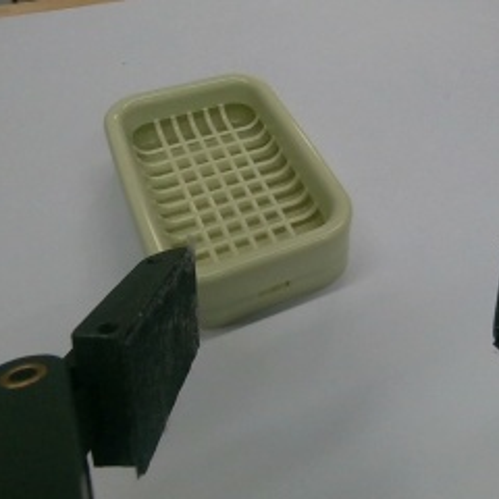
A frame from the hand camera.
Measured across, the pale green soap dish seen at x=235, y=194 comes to 8.3 centimetres.
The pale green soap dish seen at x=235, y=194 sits 21.3 centimetres from the camera.
